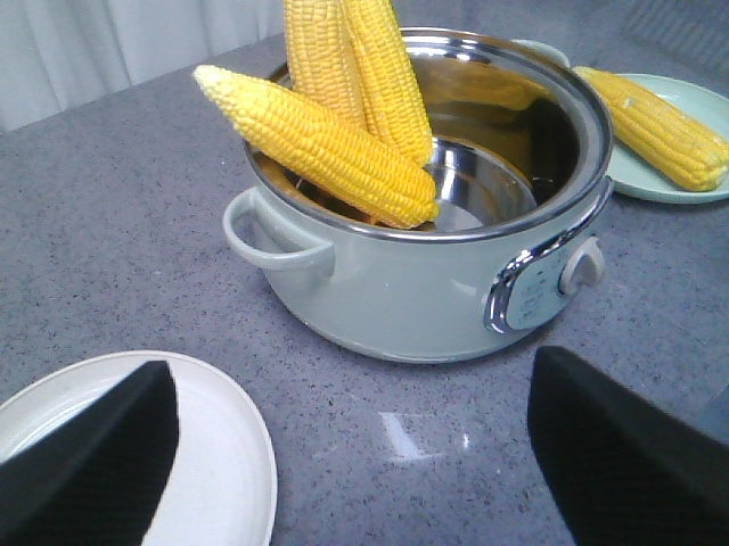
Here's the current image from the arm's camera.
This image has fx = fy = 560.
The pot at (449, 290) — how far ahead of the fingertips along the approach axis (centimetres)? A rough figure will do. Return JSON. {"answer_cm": 18}
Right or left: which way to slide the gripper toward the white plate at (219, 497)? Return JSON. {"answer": "left"}
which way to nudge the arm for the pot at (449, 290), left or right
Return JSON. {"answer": "right"}
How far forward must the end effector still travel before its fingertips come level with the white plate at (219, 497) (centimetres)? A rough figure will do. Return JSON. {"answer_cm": 15}
